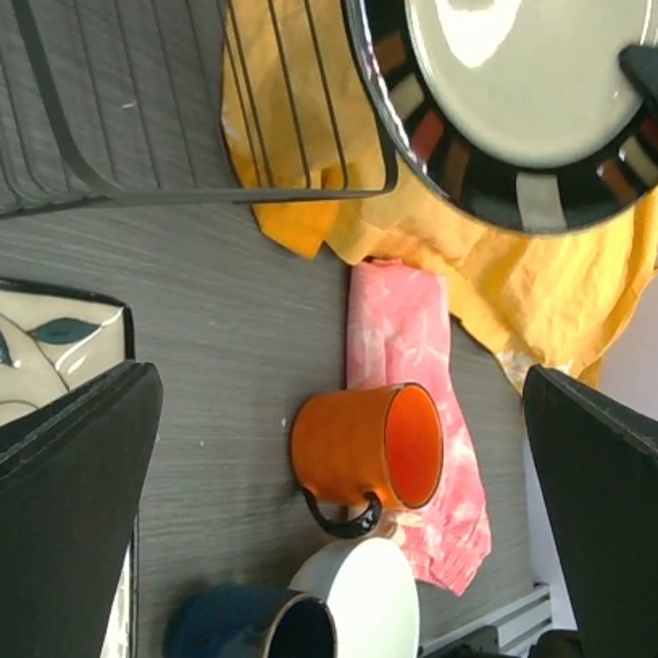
Depth of the pink cloth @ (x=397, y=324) from the viewer?
The distance between the lens and the pink cloth is 555 millimetres.

Is the plate @ (x=494, y=13) left or right of the gripper, and by how much?
The sideways correction needed to align the end effector with the plate @ (x=494, y=13) is 66 millimetres right.

From the fingertips, how far forward (along the gripper axis) is the orange mug?
The fingertips would draw even with the orange mug after a forward move of 117 millimetres.

I need to center on the dark-blue cup. Shift left or right?
Aligning the TCP with the dark-blue cup requires a shift to the left.

